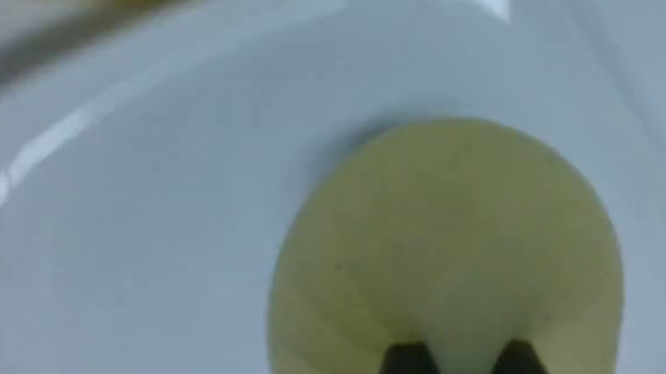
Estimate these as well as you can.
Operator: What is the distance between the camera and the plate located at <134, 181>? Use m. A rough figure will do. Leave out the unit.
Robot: 0.35
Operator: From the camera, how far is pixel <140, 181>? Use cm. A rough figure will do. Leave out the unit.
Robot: 35
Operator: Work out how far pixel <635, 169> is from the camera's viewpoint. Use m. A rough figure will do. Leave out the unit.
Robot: 0.37
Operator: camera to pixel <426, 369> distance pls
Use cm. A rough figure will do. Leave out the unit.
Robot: 11
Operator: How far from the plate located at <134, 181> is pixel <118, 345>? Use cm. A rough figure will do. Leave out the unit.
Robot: 5
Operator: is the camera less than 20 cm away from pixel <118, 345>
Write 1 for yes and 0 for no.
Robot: 0
